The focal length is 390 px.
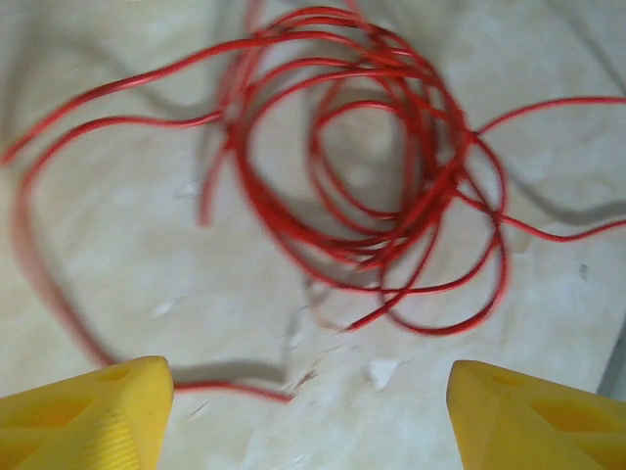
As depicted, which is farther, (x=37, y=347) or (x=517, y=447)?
(x=37, y=347)

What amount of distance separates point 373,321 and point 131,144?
130 mm

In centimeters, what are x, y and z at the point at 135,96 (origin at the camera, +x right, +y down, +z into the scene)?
(-7.5, -6.2, 16.7)

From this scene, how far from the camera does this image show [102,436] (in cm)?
6.5

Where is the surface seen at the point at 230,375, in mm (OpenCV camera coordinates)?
(-31, 56, 158)

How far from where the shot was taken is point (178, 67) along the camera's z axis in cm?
17.0

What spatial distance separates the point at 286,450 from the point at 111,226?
4.59 inches

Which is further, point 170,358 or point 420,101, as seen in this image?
point 420,101

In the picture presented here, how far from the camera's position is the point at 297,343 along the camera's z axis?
0.540 ft

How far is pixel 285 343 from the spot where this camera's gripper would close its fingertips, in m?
0.07

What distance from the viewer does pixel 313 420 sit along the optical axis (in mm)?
161

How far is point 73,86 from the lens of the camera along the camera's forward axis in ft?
0.54

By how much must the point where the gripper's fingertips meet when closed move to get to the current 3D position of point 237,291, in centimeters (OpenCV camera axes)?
(-3.0, -1.2, 6.9)

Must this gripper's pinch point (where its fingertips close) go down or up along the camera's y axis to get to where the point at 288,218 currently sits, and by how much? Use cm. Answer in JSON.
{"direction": "up", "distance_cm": 4.3}

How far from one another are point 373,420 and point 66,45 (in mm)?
210

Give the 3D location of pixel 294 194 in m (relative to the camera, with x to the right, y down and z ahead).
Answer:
(-0.005, -0.020, 0.174)

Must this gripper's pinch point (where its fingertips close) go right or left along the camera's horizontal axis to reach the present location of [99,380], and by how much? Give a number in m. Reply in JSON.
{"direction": "left", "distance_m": 0.043}

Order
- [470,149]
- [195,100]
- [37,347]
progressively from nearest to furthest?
[37,347], [195,100], [470,149]

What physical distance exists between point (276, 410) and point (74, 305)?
91mm

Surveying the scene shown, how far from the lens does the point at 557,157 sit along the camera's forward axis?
8.02 inches

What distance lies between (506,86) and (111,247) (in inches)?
8.30

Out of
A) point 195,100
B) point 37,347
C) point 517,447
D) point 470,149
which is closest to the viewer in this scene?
point 517,447

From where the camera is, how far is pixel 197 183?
0.547 feet

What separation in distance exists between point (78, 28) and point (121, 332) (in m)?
0.13

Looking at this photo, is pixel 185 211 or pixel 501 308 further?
pixel 501 308

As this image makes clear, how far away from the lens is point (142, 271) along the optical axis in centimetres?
15.7

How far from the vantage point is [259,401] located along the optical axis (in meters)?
0.16
